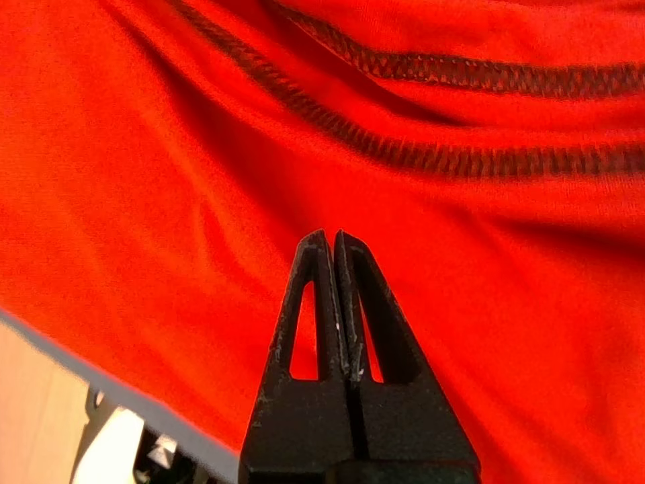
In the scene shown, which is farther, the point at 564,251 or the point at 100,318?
the point at 100,318

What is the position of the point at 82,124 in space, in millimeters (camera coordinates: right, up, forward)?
(-105, 51, 182)

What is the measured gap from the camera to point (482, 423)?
0.155 metres

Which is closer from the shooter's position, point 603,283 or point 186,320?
point 603,283

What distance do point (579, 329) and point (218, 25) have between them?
6.32 inches

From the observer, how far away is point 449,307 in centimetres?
15.4

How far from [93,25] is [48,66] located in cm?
3.1

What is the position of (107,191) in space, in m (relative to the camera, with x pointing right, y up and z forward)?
(-0.095, 0.022, 0.186)

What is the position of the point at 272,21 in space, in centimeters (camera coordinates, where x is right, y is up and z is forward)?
(-1.8, 7.9, 15.5)

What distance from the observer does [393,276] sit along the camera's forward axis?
6.21 inches

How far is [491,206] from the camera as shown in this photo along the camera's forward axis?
0.138 meters

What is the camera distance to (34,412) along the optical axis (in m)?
1.248

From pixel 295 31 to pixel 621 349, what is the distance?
149 mm

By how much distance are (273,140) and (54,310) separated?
0.486ft

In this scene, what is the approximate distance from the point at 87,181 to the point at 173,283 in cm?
6.0

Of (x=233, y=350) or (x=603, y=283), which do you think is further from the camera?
(x=233, y=350)

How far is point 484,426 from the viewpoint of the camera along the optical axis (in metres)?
0.155

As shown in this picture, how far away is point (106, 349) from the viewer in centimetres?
20.9

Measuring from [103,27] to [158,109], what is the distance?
0.040m

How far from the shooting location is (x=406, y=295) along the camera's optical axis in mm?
157

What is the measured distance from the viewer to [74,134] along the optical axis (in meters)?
0.184
